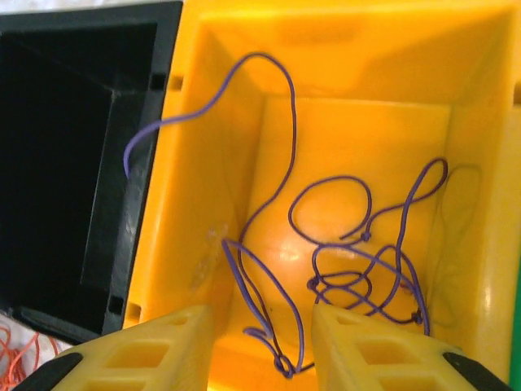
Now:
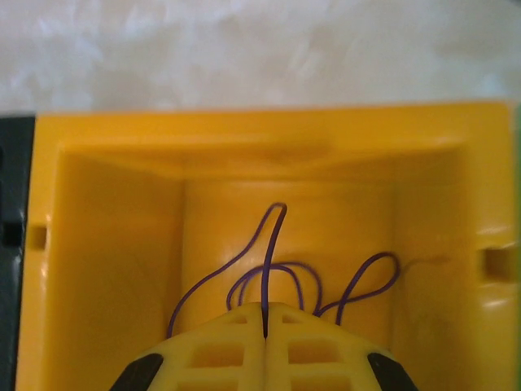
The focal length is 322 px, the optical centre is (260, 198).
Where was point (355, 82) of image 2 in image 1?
hidden
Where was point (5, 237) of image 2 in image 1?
[152, 83]
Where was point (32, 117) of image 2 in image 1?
[181, 1]
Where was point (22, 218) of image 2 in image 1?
[166, 71]
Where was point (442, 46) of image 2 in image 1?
out of view
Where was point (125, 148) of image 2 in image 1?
[247, 20]
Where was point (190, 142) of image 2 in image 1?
[297, 14]
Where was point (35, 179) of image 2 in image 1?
[178, 43]
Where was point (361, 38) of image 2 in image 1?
out of view
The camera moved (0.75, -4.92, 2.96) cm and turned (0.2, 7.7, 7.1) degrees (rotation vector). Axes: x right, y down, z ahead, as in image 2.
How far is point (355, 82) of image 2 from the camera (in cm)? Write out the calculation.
Match in image 1: hidden, so can't triangulate
Estimated depth ≈ 14.9 cm
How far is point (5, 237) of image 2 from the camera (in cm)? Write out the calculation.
Match in image 1: (152, 83)
Lens distortion: small
With the camera's turn undone = (152, 83) rotated by (-0.2, -7.7, -7.1) degrees = (87, 95)
Shift in y = 95 - 237 = -142 px
Pixels from centre = 95 - 198 = -103 px
Depth = (focal length * move down - pixels from centre * move ahead) / shift = (322 * (-4.92) - (-103) * 2.96) / (-142) = (-1584.24 - (-304.88)) / (-142) = -1279.36 / (-142) = 9.0 cm
